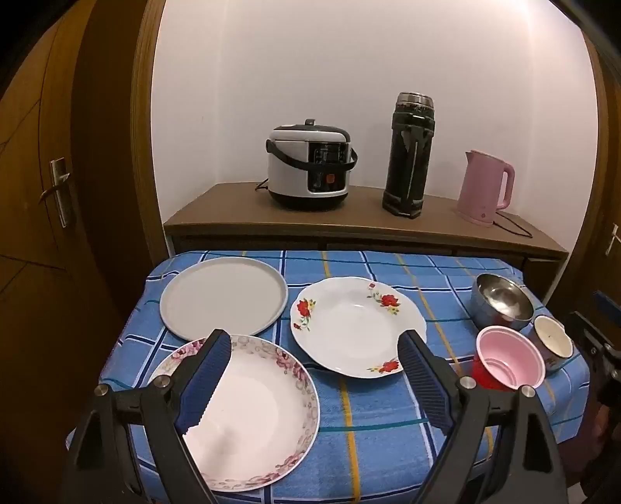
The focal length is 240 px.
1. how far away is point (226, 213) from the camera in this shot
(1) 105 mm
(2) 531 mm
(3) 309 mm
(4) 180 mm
(2)
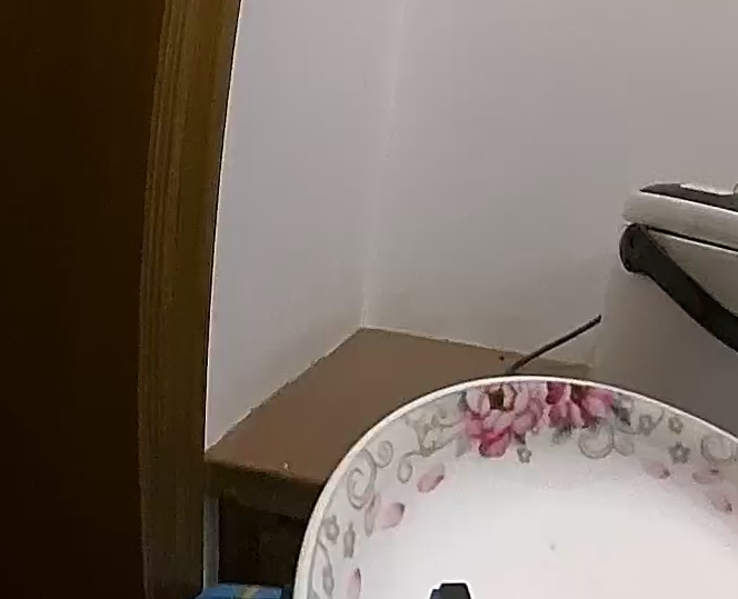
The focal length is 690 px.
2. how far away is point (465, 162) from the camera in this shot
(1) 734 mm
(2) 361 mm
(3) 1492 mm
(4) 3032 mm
(1)
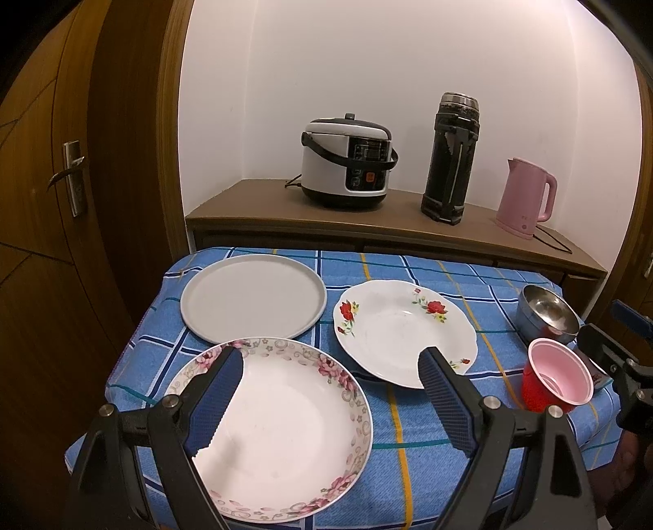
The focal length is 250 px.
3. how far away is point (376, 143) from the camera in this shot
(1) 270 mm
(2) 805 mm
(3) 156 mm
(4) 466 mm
(4)
